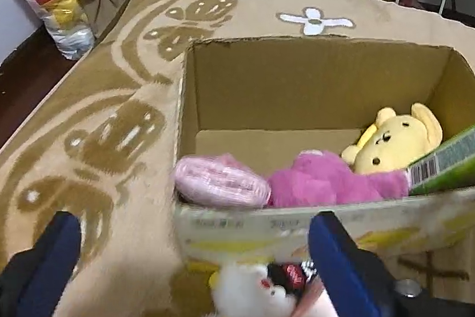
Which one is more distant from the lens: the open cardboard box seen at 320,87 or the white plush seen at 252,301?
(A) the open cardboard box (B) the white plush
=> A
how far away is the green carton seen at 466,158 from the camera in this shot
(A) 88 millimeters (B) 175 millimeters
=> B
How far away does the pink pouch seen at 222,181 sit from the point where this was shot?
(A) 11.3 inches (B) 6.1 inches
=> B
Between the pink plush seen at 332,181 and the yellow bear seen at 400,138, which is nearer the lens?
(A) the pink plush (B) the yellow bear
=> A
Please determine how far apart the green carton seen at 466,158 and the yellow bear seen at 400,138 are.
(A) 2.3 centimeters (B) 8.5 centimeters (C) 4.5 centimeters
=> B
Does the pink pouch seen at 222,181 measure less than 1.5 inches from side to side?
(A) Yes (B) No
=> A
